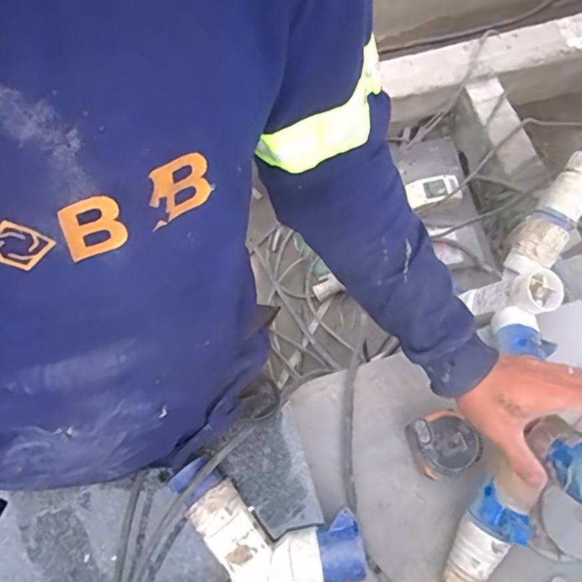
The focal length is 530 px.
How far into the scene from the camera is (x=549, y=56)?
4.415 ft

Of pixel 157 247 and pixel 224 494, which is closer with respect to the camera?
pixel 157 247

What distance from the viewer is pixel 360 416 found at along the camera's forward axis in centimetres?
60.4

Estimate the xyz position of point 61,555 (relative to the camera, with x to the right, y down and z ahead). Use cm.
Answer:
(-22.5, 25.9, 52.4)

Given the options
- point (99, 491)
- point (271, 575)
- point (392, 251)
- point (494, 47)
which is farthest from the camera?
point (494, 47)

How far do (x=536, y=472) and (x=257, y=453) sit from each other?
0.266m

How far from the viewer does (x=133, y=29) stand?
183 millimetres

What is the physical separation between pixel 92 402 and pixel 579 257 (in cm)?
116.2

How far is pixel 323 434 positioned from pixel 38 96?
49.1cm

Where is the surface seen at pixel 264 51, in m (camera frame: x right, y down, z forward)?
(-0.011, -0.104, 0.232)

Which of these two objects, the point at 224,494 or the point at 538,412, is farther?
the point at 224,494

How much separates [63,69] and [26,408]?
19.7cm

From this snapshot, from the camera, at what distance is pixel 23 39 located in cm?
16.2

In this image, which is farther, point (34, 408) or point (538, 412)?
point (538, 412)

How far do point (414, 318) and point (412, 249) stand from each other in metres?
0.059

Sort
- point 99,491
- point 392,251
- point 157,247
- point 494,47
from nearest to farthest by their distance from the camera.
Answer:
point 157,247 < point 392,251 < point 99,491 < point 494,47

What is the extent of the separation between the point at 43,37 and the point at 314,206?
10.73 inches

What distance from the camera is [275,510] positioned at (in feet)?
1.770

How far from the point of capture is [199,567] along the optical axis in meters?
0.522

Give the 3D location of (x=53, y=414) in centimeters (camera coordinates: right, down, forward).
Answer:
(-13.7, 7.1, 30.7)

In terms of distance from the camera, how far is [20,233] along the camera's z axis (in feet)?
0.677

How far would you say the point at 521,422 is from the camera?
44.4cm

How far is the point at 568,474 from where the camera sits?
435 millimetres
